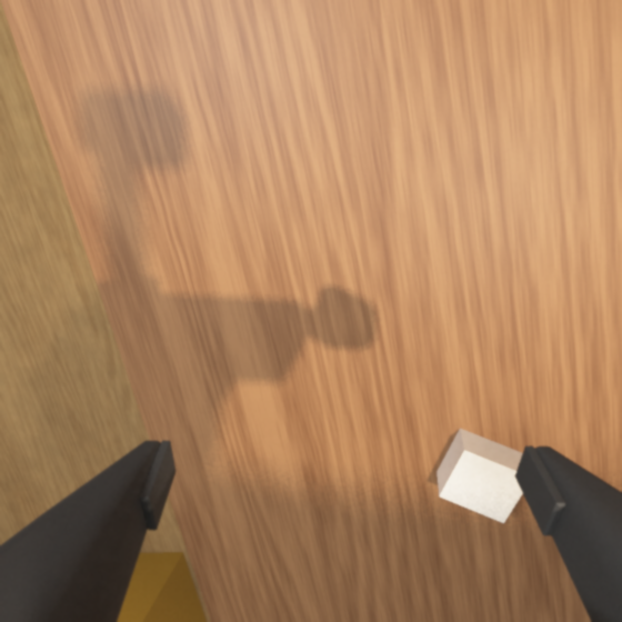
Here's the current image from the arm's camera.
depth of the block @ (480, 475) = 33 cm
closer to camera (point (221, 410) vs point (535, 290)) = point (535, 290)
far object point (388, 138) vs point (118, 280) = point (118, 280)
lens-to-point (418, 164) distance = 30 cm
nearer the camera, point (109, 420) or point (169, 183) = point (169, 183)
